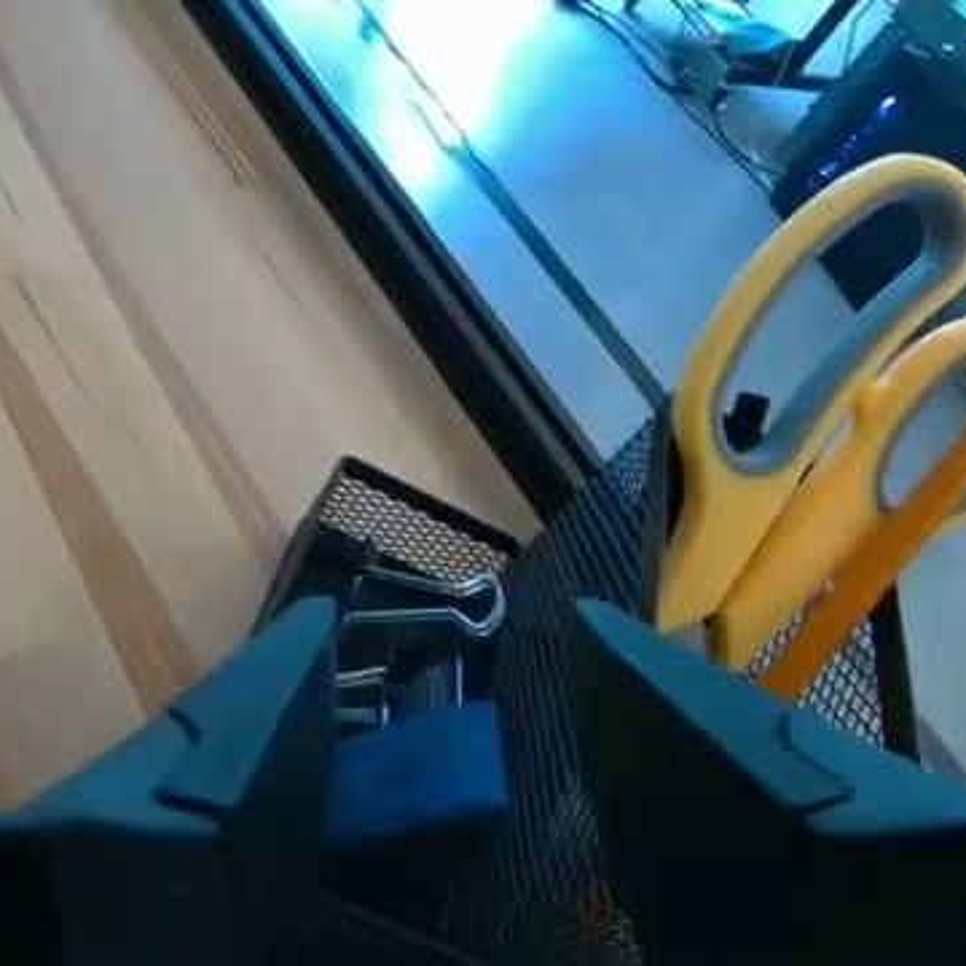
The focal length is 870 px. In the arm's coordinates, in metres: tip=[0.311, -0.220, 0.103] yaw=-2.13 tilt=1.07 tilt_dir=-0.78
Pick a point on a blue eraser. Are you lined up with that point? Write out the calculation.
Blue eraser: pixel (419, 774)
Where the gripper would land if it went straight down: (240, 860)
Error right in the image ≈ 0.021 m
Error up in the image ≈ 0.005 m
Image right, in the arm's axes = (cos(yaw), sin(yaw)) = (cos(-2.13), sin(-2.13)) = (-0.531, -0.848)
Image up, in the arm's axes = (-sin(yaw), cos(yaw)) = (0.848, -0.531)
Move = error right × image right + error up × image up = 0.021 × (-0.531, -0.848) + 0.005 × (0.848, -0.531) = (-0.007, -0.020) m
Goal = tip + move = (0.311, -0.220) + (-0.007, -0.020) = (0.304, -0.240) m
Length of the move = √((-0.007)² + (-0.020)²) = 0.021 m
Lined up (within 0.02 m)? 0.021 ≥ 0.02, so no
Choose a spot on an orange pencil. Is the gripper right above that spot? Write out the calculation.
Orange pencil: pixel (865, 575)
Where the gripper would land if it went straight down: (240, 860)
Error right in the image ≈ 0.090 m
Error up in the image ≈ 0.034 m
Image right, in the arm's axes = (cos(yaw), sin(yaw)) = (cos(-2.13), sin(-2.13)) = (-0.531, -0.848)
Image up, in the arm's axes = (-sin(yaw), cos(yaw)) = (0.848, -0.531)
Move = error right × image right + error up × image up = 0.090 × (-0.531, -0.848) + 0.034 × (0.848, -0.531) = (-0.019, -0.094) m
Goal = tip + move = (0.311, -0.220) + (-0.019, -0.094) = (0.292, -0.314) m
Length of the move = √((-0.019)² + (-0.094)²) = 0.096 m
Lined up (within 0.02 m)? 0.096 ≥ 0.02, so no
